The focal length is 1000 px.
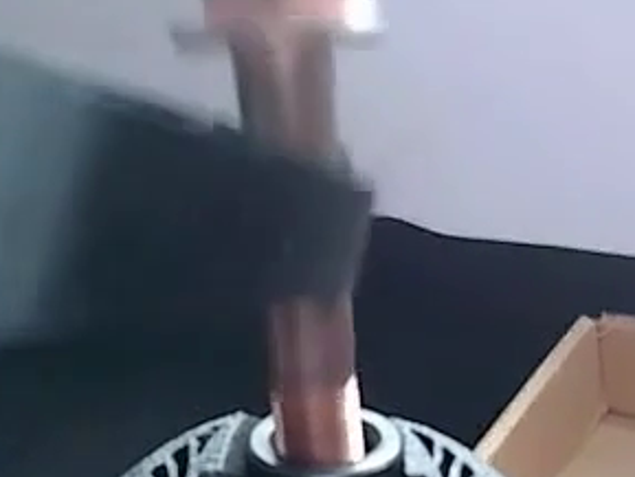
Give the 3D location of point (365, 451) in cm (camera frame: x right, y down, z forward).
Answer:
(0.6, 2.6, 12.2)

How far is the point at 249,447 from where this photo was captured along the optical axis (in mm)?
121

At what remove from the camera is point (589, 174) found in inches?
18.84

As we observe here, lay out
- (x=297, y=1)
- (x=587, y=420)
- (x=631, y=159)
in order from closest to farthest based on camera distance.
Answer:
(x=297, y=1) → (x=587, y=420) → (x=631, y=159)

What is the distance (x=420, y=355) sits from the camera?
0.418 m

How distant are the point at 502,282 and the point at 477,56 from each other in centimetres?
11.1

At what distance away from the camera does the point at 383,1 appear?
503 millimetres

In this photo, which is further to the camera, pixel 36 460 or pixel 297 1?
pixel 36 460

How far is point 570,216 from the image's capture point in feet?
1.613

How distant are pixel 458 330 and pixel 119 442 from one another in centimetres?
15.0

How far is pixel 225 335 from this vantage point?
461 mm

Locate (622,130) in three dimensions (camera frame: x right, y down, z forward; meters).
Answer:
(0.141, -0.050, 0.462)

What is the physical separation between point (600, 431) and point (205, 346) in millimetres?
183

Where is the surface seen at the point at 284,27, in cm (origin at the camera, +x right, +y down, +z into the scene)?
(-0.3, -2.1, 9.9)

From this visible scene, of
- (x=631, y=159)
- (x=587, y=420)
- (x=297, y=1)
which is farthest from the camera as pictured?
(x=631, y=159)

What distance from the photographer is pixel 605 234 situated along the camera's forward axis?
485mm

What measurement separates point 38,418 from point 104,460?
0.164ft

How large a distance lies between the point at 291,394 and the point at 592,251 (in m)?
0.396

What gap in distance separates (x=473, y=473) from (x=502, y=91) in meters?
0.391

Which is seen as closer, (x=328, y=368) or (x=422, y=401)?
(x=328, y=368)

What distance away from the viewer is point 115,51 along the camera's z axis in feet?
2.009

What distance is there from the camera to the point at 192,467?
0.385 feet

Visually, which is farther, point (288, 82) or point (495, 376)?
point (495, 376)
